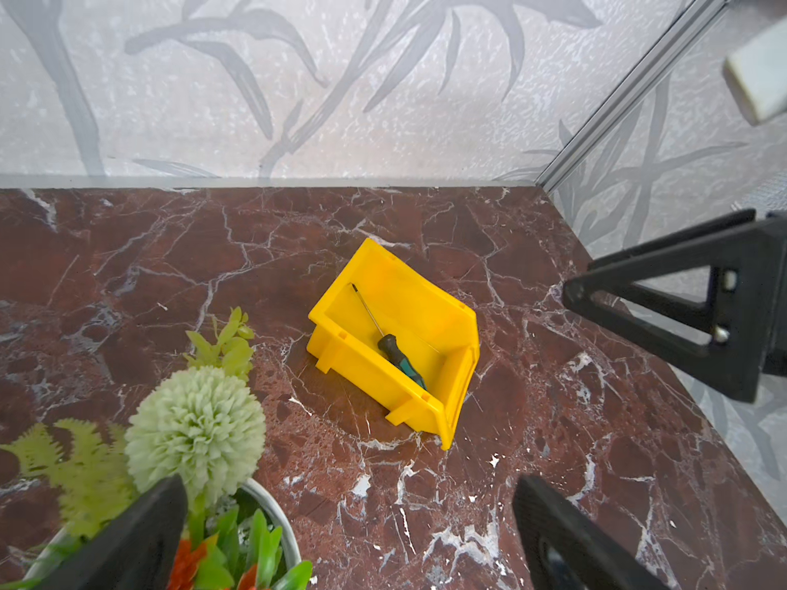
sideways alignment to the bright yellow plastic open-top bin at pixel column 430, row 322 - Right by 9.5 cm
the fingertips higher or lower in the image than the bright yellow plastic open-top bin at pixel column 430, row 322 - Lower
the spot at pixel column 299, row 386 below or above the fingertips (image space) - Above
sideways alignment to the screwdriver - Right by 4.3 cm
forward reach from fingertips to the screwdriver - 26.0 cm
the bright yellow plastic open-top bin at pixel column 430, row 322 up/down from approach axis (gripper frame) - Down by 11.2 cm
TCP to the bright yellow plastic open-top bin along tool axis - 28.2 cm
